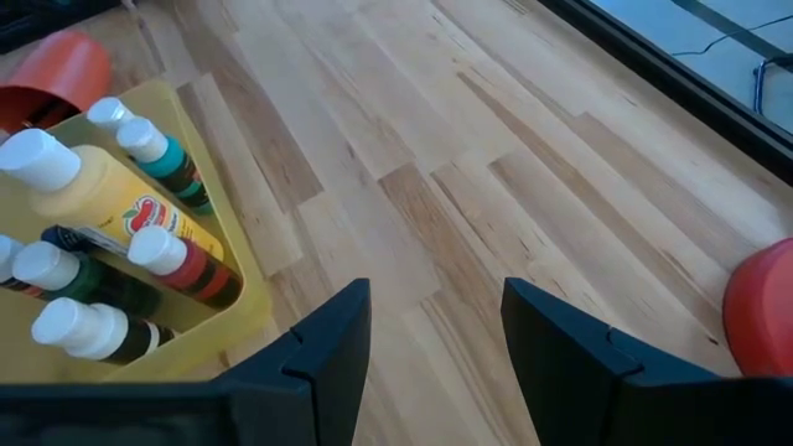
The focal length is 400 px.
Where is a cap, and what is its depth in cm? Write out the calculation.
Position in the image: (37, 160)
Endpoints: (26, 182), (52, 136)
Apparent size = √((52 - 26)² + (182 - 136)²) = 53 px
Actual size ≈ 2.7 cm
Distance = focal length × actual size / apparent size = 400 × 2.7 / 53 = 20.4 cm
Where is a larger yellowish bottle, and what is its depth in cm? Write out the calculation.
Position in the image: (89, 193)
Endpoints: (93, 239), (128, 169)
Apparent size = √((128 - 93)² + (239 - 169)²) = 78 px
Actual size ≈ 4.7 cm
Distance = focal length × actual size / apparent size = 400 × 4.7 / 78 = 24.1 cm
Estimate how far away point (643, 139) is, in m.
0.356
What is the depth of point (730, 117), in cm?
33.7
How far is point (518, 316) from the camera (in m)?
0.091
